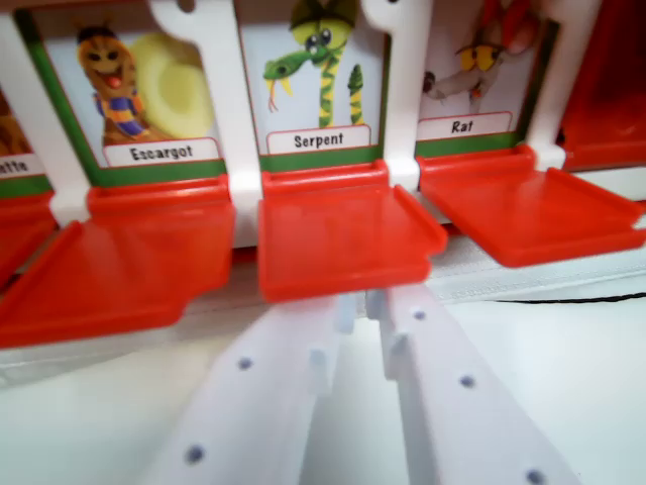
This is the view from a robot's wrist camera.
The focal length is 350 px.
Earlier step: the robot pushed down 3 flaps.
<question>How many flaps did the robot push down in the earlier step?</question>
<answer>3 flaps</answer>
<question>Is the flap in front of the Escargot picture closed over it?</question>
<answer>No, that flap is folded down and the picture is showing.</answer>
<question>Let me know whether the Rat card near (480, 71) is farther from the camera than 3 centimeters.</question>
<answer>Yes</answer>
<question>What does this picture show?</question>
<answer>It shows a robot gripper close to a game board with red flaps lowered in front of cartoon animal cards.</answer>
<question>Range to the spot at pixel (568, 286)? Answer in cm.</question>
<answer>10 centimeters</answer>
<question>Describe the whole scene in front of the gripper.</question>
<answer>A row of picture cards with animal characters stands in a white frame, with red flaps folded down in front of them. The two pale gripper fingers reach up from the bottom toward the middle flap. The surface underneath is whitish.</answer>
